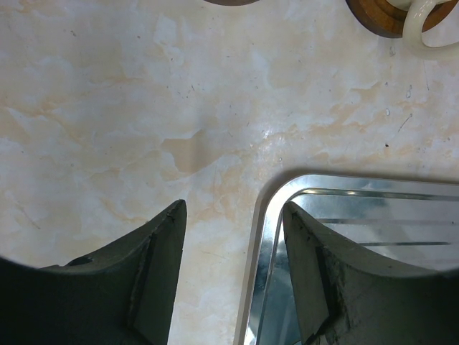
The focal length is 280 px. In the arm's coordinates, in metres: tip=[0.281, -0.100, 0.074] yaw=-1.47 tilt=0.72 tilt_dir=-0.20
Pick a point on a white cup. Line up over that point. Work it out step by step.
White cup: at (419, 49)
Spot straight below the gripper: (214, 183)
Offset right in the image: about 0.141 m
Offset up in the image: about 0.094 m
Image right, in the arm's axes = (cos(yaw), sin(yaw)) = (cos(-1.47), sin(-1.47)) = (0.101, -0.995)
Image up, in the arm's axes = (-sin(yaw), cos(yaw)) = (0.995, 0.101)
Move = offset right * image right + offset up * image up = 0.141 * (0.101, -0.995) + 0.094 * (0.995, 0.101) = (0.108, -0.131) m
New position = tip + move = (0.281, -0.100) + (0.108, -0.131) = (0.389, -0.231) m
Distance to move = sqrt(0.108^2 + (-0.131)^2) = 0.170 m
Already lined up (within 0.02 m)? 0.170 >= 0.02, so no
